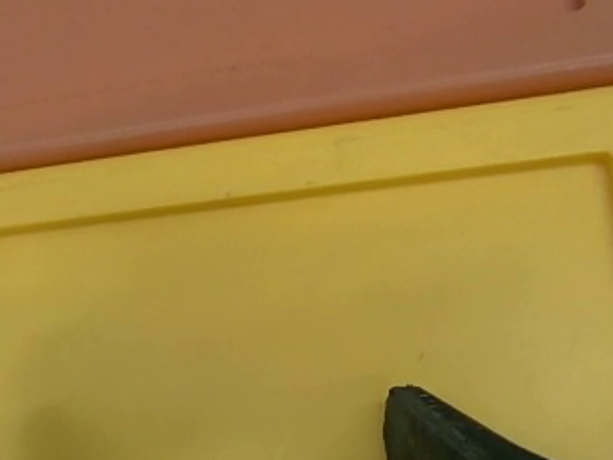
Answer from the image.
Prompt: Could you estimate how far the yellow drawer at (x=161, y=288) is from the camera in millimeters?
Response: 169 millimetres.

